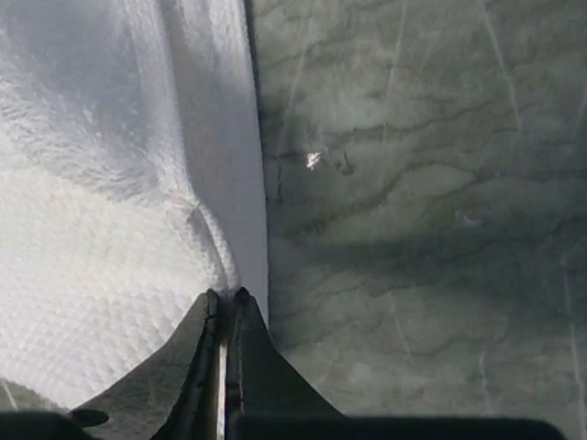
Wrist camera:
Input: What's the distance to point [517, 137] from the camera position?
Output: 5.4 in
Input: I'm trying to tell which is farther from the camera, point [304, 367] or point [437, 245].
Output: Point [304, 367]
Input: Which of point [311, 187] and point [9, 286] is the camera farther from?
Output: Point [9, 286]
